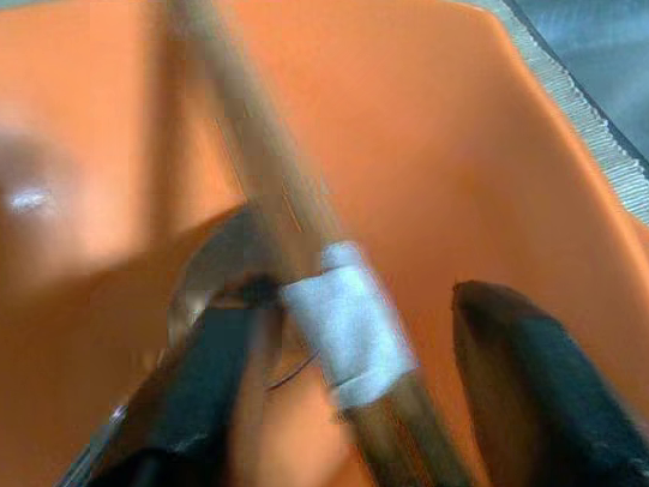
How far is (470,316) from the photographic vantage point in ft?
0.292

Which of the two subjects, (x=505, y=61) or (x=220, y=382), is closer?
(x=220, y=382)

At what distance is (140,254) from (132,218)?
0.037 feet

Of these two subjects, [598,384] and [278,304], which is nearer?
[598,384]

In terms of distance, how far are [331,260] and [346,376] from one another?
0.069 feet

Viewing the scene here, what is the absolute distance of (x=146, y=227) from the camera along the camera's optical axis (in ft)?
0.491

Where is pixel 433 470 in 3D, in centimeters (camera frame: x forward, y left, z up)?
(7.1, -1.6, -3.4)

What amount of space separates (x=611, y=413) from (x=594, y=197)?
0.063 meters

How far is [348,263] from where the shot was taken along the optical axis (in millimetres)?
87

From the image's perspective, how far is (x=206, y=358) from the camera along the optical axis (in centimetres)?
6.7

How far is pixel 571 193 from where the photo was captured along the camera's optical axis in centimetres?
11.3

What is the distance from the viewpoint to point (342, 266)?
0.284 feet

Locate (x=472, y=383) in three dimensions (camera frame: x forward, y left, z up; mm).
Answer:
(89, -27, -26)

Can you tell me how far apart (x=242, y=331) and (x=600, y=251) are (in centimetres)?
8.1

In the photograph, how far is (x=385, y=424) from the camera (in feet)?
0.245

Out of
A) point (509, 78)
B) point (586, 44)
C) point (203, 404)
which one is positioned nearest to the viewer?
point (203, 404)

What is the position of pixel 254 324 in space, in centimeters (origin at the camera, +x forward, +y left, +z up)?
(7.6, 1.1, -1.3)

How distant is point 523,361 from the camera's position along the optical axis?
70 mm

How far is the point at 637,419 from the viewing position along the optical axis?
6.1 cm

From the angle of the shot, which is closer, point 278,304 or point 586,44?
point 278,304

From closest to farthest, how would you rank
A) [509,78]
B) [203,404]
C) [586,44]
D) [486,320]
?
[203,404], [486,320], [509,78], [586,44]

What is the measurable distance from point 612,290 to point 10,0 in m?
0.285
